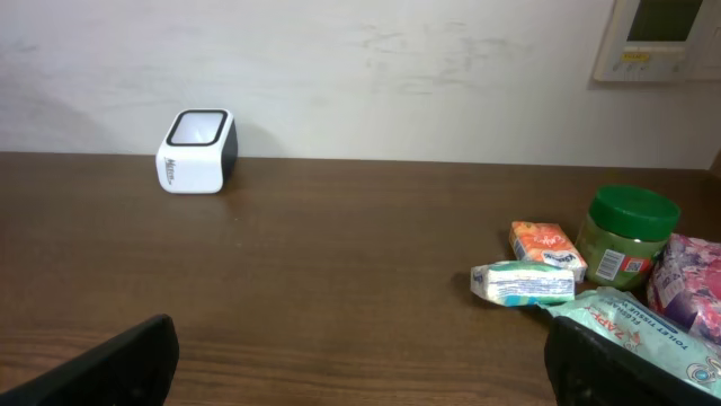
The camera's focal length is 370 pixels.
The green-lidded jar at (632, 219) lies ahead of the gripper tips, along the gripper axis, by 0.210 m.
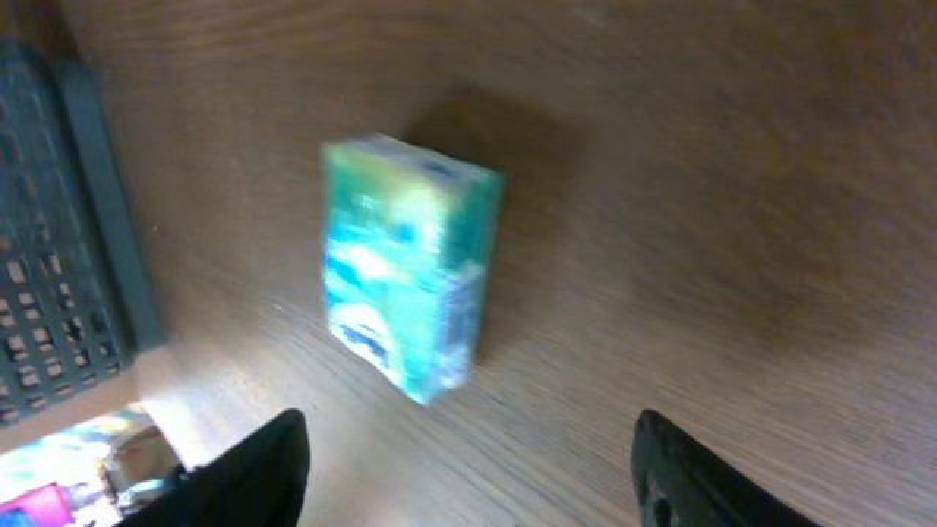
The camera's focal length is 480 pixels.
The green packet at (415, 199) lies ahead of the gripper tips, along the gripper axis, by 0.046 m.
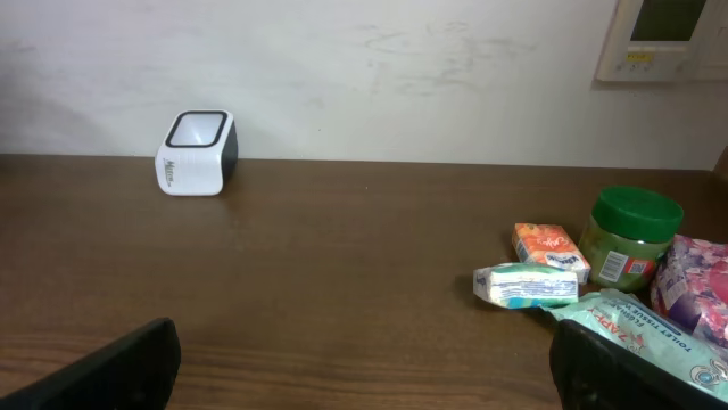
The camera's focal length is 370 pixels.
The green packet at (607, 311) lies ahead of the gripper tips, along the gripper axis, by 0.154 m.
